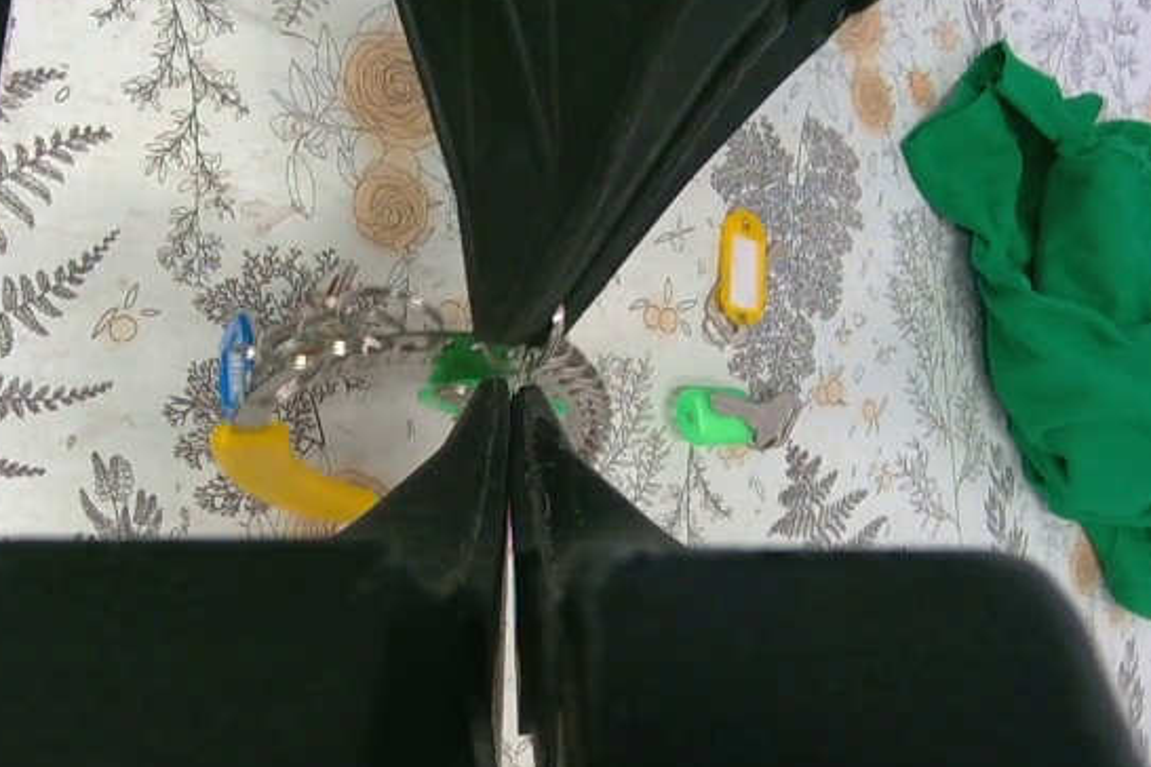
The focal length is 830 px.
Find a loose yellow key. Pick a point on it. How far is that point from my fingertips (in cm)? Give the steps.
Where the fingertips would meet: at (511, 403), depth ≈ 14.9 cm
Loose yellow key: at (740, 266), depth ≈ 33.4 cm
Forward = object depth − fingertip depth = 33.4 − 14.9 = 18.5 cm
Right of the fingertips ≈ 9.2 cm
Down from the fingertips ≈ -3.2 cm
Total distance = √(forward² + right² + down²) = √(18.5² + 9.2² + (-3.2)²) = 20.9 cm
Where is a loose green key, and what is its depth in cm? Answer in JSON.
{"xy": [717, 420], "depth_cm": 31.4}
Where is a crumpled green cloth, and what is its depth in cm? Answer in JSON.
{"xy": [1067, 302], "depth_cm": 36.0}
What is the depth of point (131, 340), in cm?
23.1
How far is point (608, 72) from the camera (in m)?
0.126
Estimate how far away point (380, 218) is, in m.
0.269
